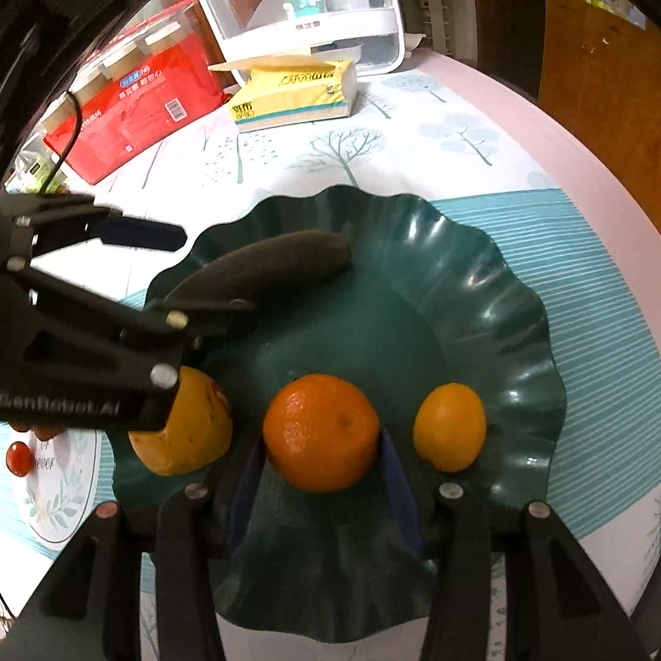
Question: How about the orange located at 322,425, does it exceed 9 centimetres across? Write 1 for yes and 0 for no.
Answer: 0

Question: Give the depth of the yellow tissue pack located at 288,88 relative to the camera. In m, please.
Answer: 0.232

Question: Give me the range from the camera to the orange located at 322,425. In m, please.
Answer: 0.101

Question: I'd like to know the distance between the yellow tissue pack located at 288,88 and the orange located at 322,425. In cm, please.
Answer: 32.1

